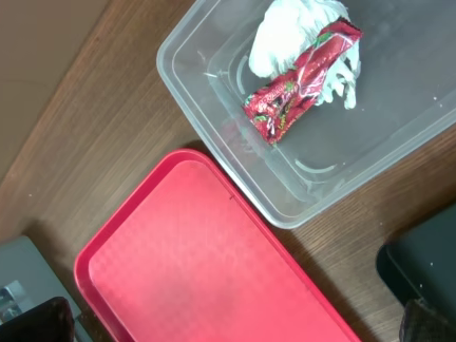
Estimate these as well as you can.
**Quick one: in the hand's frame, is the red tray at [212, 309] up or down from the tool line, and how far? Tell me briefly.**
It's 24.5 cm down in the gripper's frame.

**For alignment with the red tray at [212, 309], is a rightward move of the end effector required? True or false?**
False.

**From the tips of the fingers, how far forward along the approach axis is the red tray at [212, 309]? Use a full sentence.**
Ignoring sideways offset, the red tray at [212, 309] is ahead of the fingertips along the approach axis by 25.6 cm.

